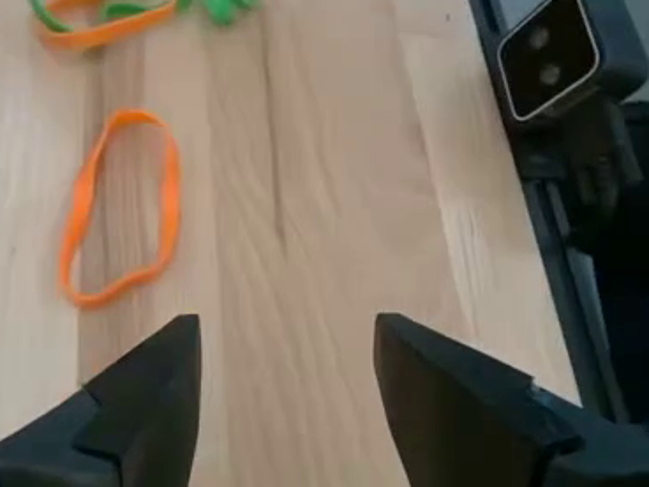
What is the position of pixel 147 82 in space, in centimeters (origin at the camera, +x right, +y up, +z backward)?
(-6.8, 6.2, -21.3)

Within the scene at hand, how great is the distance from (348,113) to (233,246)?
3.19 inches

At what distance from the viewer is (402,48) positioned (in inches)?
10.65

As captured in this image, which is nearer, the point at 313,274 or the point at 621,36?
the point at 313,274

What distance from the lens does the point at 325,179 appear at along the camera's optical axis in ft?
0.744

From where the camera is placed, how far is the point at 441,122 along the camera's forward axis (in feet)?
0.857

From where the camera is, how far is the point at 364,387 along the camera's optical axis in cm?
19.9

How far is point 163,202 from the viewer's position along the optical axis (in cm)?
19.6

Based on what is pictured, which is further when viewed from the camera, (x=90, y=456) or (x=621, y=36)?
(x=621, y=36)

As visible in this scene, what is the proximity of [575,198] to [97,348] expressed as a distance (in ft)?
0.658

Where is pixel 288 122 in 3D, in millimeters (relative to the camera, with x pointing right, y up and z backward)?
(-15, 48, -230)

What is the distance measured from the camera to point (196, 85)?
0.220m

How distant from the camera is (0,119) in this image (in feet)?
0.606

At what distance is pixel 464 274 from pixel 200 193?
10.8cm

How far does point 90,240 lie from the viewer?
0.595 ft

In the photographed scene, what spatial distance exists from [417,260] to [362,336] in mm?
40

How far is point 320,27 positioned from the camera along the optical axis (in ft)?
0.842

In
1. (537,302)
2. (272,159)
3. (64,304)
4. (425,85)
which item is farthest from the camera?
(425,85)

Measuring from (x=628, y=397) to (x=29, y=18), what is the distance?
0.898ft

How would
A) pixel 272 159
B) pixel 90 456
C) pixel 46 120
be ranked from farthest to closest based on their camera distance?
1. pixel 272 159
2. pixel 46 120
3. pixel 90 456

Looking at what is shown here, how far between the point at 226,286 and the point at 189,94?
7.9cm

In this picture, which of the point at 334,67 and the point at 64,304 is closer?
the point at 64,304

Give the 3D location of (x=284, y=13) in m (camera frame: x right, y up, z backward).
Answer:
(-0.018, 0.101, -0.252)
